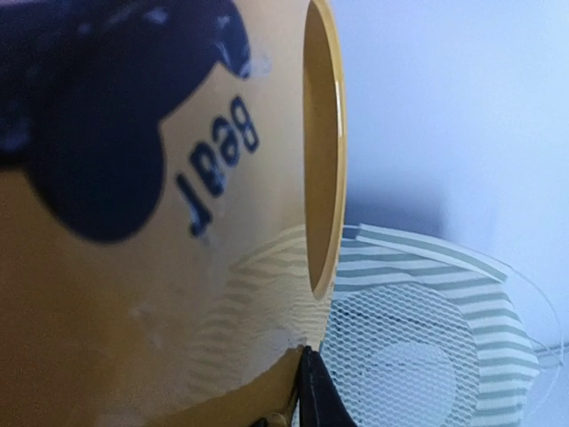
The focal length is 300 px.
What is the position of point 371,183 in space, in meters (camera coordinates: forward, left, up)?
(0.356, -0.108, 0.031)

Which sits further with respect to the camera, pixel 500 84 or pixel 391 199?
pixel 391 199

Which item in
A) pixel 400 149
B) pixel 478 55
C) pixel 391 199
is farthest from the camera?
pixel 391 199

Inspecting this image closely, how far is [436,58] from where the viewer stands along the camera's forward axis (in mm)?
232

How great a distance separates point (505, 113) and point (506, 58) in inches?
2.48

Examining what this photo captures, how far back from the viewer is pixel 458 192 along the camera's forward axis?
34.0 cm

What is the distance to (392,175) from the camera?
34.2cm

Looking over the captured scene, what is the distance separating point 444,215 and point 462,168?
8.2 cm

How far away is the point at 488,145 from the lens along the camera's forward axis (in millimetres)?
283

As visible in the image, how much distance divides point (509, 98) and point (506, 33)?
71 mm

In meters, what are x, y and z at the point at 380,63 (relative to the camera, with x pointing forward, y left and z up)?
(0.249, -0.091, 0.135)

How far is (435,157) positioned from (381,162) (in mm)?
63

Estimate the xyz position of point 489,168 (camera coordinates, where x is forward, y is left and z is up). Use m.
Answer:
(0.304, -0.250, 0.049)

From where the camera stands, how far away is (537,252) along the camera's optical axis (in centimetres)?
39.0

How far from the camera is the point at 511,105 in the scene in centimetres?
24.2

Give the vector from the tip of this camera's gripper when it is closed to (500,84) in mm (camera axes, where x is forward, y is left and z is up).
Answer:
(137, -218, 176)

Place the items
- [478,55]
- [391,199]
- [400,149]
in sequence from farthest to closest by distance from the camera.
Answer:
[391,199]
[400,149]
[478,55]

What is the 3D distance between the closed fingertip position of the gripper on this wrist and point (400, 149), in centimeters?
28.1

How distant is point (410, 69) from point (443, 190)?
0.545 feet

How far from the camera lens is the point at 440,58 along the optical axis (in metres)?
0.231

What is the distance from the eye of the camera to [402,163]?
326 mm

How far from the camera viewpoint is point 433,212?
37.0cm

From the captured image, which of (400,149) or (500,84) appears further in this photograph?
(400,149)

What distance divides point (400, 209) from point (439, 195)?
0.183 feet
